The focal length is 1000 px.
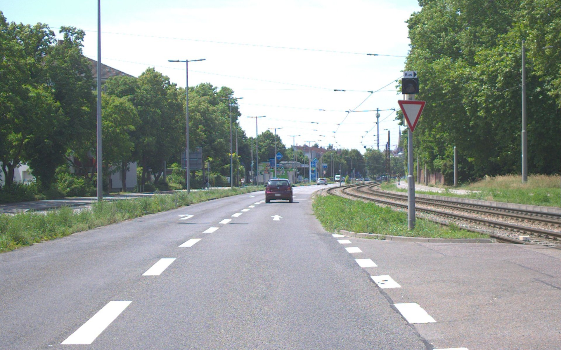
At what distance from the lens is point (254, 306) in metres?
11.5

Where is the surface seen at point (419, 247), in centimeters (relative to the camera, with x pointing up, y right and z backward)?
(-158, 294, -2089)

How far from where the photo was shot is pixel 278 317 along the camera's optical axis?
419 inches

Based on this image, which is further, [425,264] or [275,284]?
[425,264]

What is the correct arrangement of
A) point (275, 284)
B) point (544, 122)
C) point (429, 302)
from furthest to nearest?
point (544, 122)
point (275, 284)
point (429, 302)

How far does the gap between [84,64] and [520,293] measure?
68.5 m

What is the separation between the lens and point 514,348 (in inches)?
329

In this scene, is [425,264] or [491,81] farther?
[491,81]

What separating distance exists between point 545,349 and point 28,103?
53.6 m

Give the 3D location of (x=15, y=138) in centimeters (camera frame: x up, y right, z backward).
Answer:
(203, -1650, -6269)

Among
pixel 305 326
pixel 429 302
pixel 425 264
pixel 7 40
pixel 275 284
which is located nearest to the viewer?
pixel 305 326

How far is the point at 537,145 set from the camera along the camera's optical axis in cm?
7718

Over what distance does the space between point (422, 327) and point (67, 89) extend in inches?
2852

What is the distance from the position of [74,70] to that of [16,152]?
35.8 feet

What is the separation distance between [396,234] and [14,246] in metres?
8.60

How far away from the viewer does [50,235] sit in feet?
78.5

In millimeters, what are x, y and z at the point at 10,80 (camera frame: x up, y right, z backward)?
(5711, -16845, -62826)

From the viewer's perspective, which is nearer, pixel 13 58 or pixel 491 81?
pixel 13 58

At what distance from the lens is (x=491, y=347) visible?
8.44m

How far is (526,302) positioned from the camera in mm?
11140

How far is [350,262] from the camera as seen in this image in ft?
56.8

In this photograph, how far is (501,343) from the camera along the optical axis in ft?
28.3

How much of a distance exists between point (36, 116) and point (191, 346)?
60.7m
